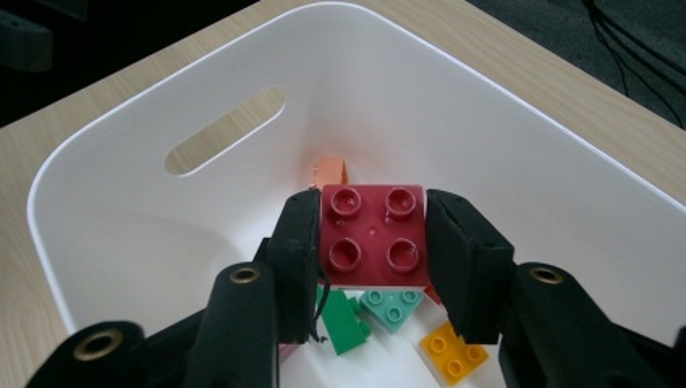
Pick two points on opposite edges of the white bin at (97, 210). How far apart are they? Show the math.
Real size ≈ 23.4 cm
Edges: (45, 165), (637, 176)
Apparent size = sqrt((637 - 45)^2 + (176 - 165)^2) = 592 px
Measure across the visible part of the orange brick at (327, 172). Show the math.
Real size ≈ 2.6 cm
Edges: (313, 172), (347, 172)
Apparent size = 347 - 313 = 34 px
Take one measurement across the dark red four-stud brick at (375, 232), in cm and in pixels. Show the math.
Real size ≈ 3.0 cm
Edges: (375, 185), (375, 286)
Apparent size = 286 - 185 = 101 px
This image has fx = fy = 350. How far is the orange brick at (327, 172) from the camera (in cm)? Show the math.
Depth = focal length * real size / apparent size = 350 * 2.6 / 34 = 26.8 cm
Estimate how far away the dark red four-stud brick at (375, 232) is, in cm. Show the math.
Depth = focal length * real size / apparent size = 350 * 3.0 / 101 = 10.4 cm
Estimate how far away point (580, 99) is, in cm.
33.9
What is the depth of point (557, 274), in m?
0.068
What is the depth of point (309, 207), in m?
0.089
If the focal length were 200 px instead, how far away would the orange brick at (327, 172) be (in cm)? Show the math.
Depth = focal length * real size / apparent size = 200 * 2.6 / 34 = 15.3 cm
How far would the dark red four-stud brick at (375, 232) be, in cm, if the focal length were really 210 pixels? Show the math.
Depth = focal length * real size / apparent size = 210 * 3.0 / 101 = 6.2 cm
